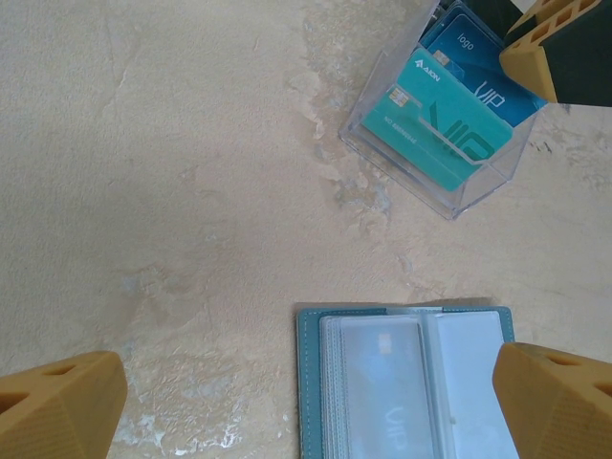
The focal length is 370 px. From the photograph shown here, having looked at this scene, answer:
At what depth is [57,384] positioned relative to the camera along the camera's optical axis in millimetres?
74

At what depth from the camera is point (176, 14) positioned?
0.215 m

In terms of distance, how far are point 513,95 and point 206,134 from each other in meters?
0.198

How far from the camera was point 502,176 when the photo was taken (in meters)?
0.238

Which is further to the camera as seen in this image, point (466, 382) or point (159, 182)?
point (466, 382)

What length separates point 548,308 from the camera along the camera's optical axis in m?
0.295

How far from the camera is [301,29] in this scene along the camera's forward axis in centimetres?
25.4

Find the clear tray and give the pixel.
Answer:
[459, 201]

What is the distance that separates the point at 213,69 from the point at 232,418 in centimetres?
18.9

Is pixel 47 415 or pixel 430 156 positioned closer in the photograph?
pixel 47 415

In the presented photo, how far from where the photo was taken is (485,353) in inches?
9.49

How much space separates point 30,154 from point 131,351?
0.100m

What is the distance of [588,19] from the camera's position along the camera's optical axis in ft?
0.541

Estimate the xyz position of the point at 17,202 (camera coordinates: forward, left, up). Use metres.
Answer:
(0.160, 0.123, 0.011)

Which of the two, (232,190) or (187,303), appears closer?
(187,303)

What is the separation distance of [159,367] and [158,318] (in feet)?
0.071

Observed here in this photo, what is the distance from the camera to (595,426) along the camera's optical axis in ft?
0.201

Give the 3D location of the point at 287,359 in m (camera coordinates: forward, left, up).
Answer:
(0.195, 0.008, -0.069)

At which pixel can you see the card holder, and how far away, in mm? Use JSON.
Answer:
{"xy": [411, 382], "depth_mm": 207}
